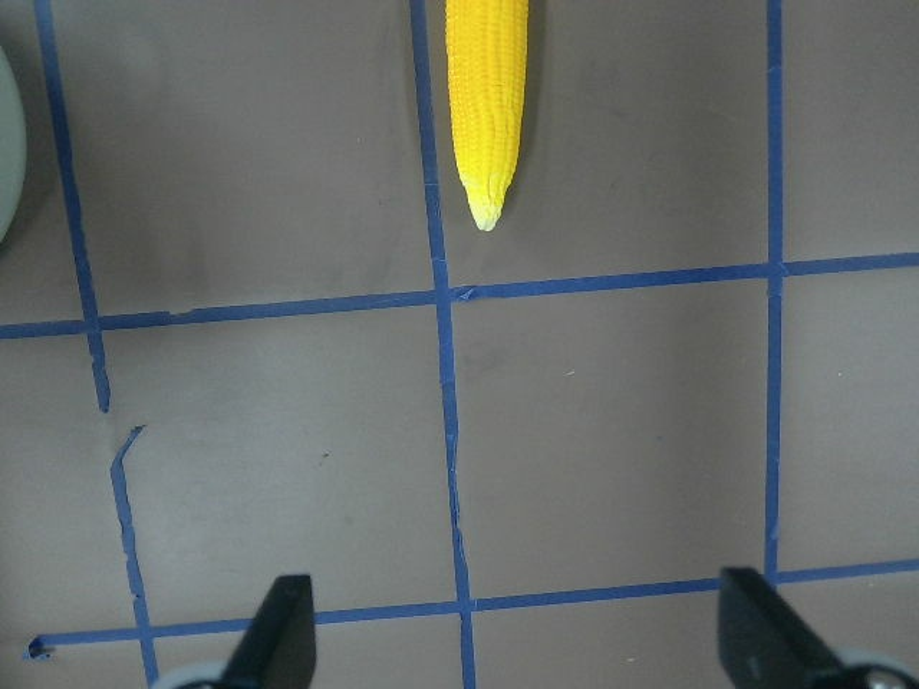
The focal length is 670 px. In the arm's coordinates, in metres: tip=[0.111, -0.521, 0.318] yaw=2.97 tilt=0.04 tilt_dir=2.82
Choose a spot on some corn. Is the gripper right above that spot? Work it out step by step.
Corn: pixel (486, 29)
Going straight down, the gripper lands at: (467, 380)
Offset right in the picture ≈ 0.013 m
Offset up in the picture ≈ 0.217 m
Picture right, in the arm's axes = (cos(yaw), sin(yaw)) = (cos(2.97), sin(2.97)) = (-0.985, 0.171)
Picture up, in the arm's axes = (-sin(yaw), cos(yaw)) = (-0.171, -0.985)
Move = offset right * picture right + offset up * picture up = 0.013 * (-0.985, 0.171) + 0.217 * (-0.171, -0.985) = (-0.050, -0.212) m
Target = tip + move = (0.111, -0.521) + (-0.050, -0.212) = (0.061, -0.733) m
Length of the move = sqrt((-0.050)^2 + (-0.212)^2) = 0.218 m
Lined up (within 0.02 m)? 0.218 >= 0.02, so no
